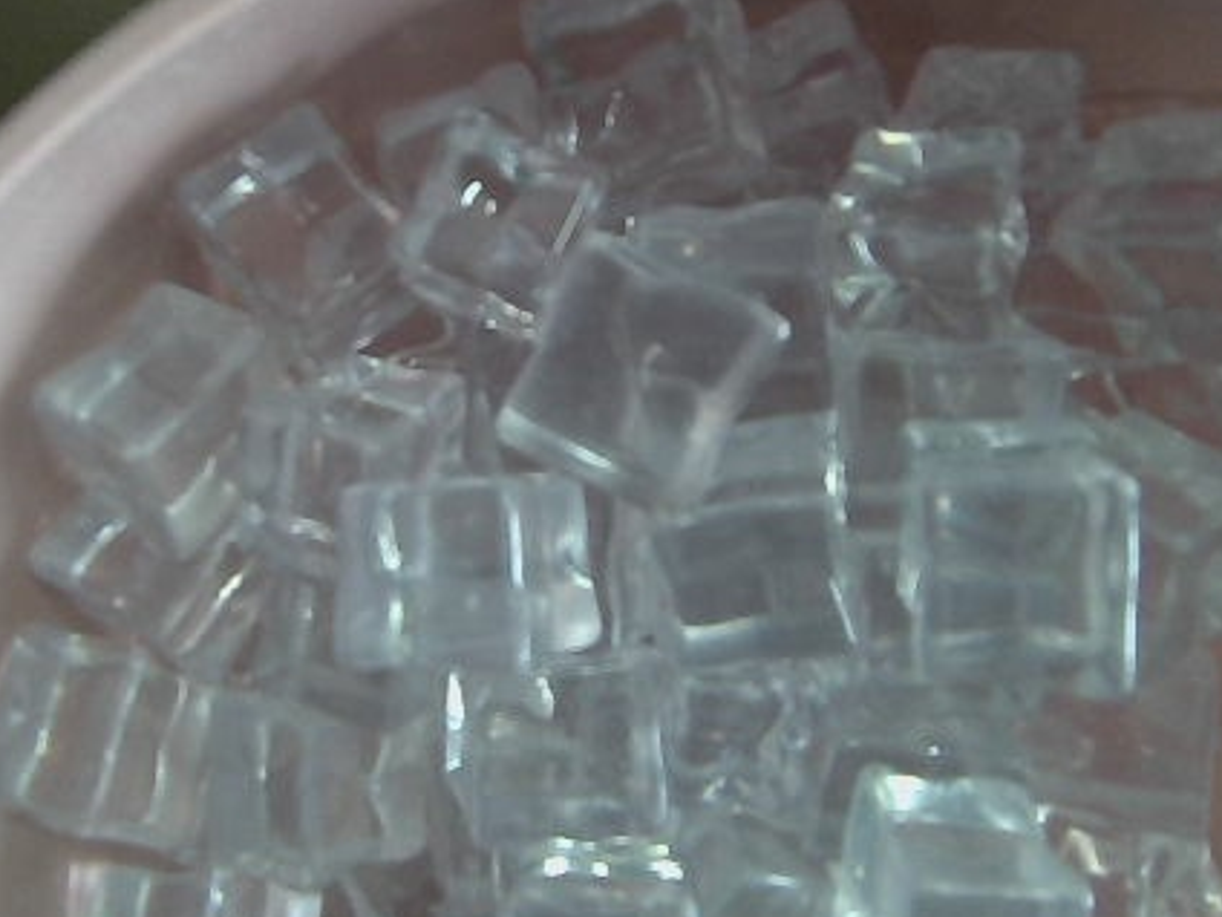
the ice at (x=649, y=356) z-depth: 14.2 centimetres
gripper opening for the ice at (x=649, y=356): 2.3 centimetres
